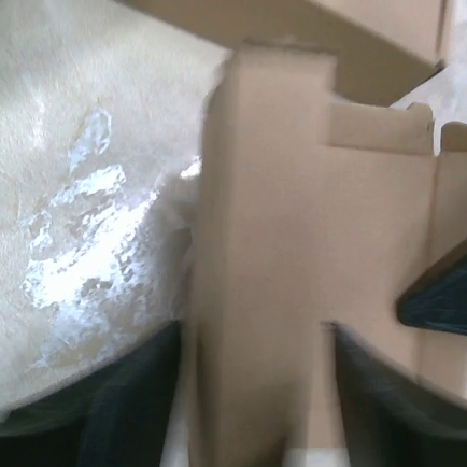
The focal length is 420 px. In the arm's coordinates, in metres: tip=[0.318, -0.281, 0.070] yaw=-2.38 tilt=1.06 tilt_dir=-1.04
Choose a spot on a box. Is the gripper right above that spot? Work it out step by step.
Box: pixel (387, 45)
Where the gripper would land: (255, 330)
Offset right in the image ≈ 0.070 m
Offset up in the image ≈ 0.140 m
Image right, in the arm's axes = (cos(yaw), sin(yaw)) = (cos(-2.38), sin(-2.38)) = (-0.724, -0.690)
Image up, in the arm's axes = (-sin(yaw), cos(yaw)) = (0.690, -0.724)
Move = offset right × image right + offset up × image up = 0.070 × (-0.724, -0.690) + 0.140 × (0.690, -0.724) = (0.046, -0.150) m
New position = tip + move = (0.318, -0.281) + (0.046, -0.150) = (0.364, -0.431) m
Distance to move = √(0.046² + (-0.150)²) = 0.157 m
Lined up (within 0.02 m)? 0.157 ≥ 0.02, so no
